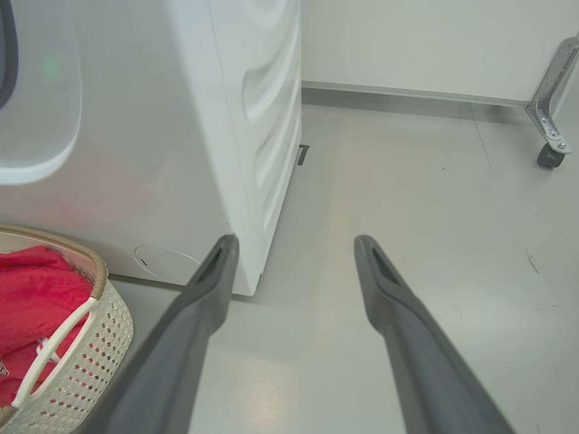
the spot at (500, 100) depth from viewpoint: 0.815 m.
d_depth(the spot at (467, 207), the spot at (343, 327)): 0.182 m.
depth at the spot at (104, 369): 0.368 m.
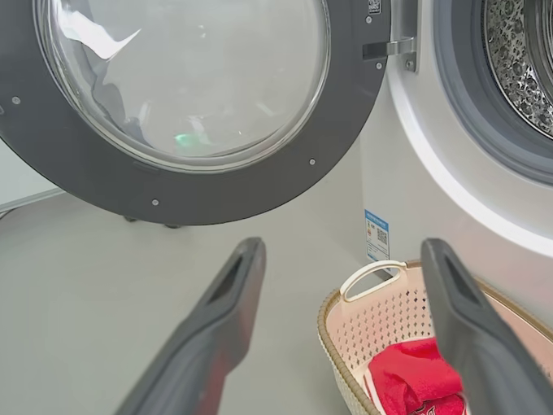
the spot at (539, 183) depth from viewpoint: 0.433 m.
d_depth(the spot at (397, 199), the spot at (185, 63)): 0.205 m.
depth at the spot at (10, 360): 0.750 m.
